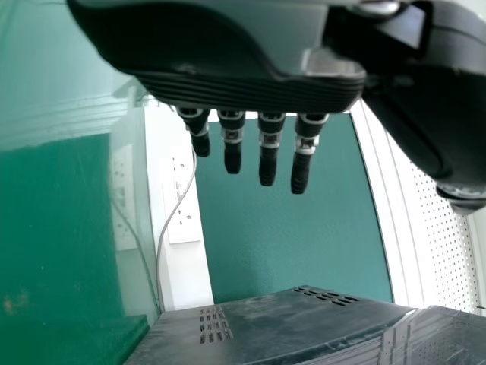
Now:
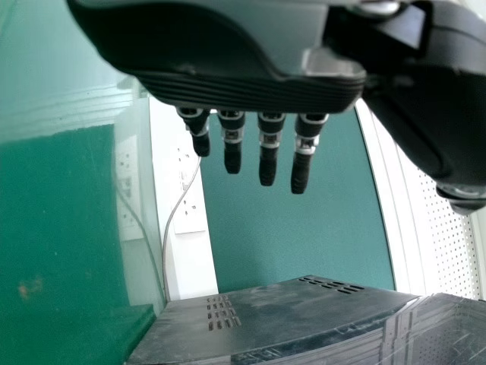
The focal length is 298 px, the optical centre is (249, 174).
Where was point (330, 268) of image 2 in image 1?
[327, 277]
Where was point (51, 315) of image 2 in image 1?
[37, 329]
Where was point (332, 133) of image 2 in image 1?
[328, 141]
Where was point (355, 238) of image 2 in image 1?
[351, 247]
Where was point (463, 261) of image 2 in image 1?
[461, 268]
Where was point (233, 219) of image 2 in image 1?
[228, 229]
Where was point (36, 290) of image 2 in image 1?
[21, 305]
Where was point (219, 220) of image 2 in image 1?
[214, 229]
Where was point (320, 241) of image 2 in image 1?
[316, 250]
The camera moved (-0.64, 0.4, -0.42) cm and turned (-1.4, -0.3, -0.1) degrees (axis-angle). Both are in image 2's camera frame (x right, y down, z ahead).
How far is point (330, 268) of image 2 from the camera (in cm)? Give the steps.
In image 1: (327, 277)
Lens distortion: too large to triangulate
Estimated depth ≈ 61.7 cm
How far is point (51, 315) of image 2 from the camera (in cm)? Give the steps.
In image 1: (37, 329)
Lens distortion: too large to triangulate
Estimated depth ≈ 13.1 cm
